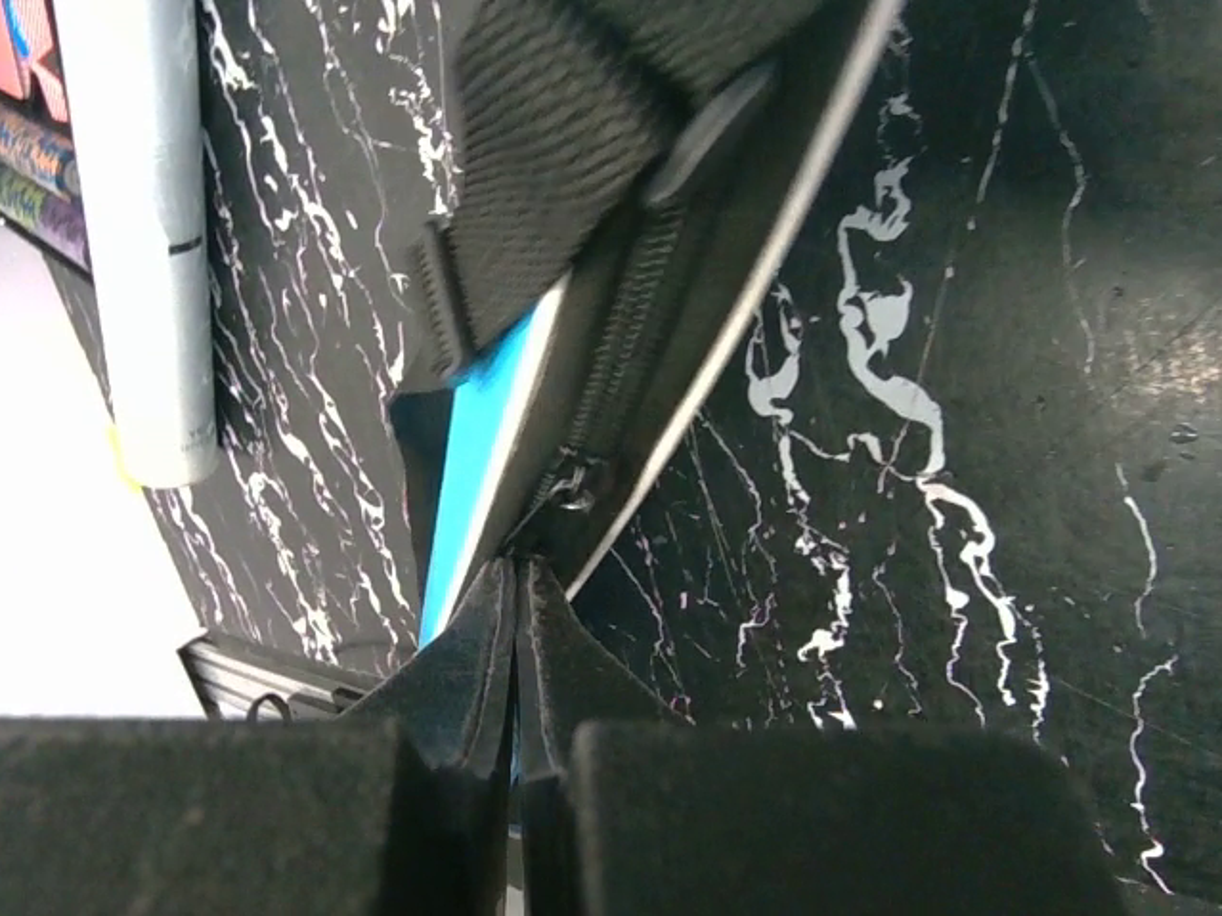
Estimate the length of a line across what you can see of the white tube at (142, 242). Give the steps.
Actual size ≈ 6.8 cm
Opposite edges: (88, 245), (206, 239)
Apparent size = sqrt((206 - 88)^2 + (245 - 239)^2) = 118 px
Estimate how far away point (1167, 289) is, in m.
0.20
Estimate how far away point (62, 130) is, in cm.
54.0
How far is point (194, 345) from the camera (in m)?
0.54
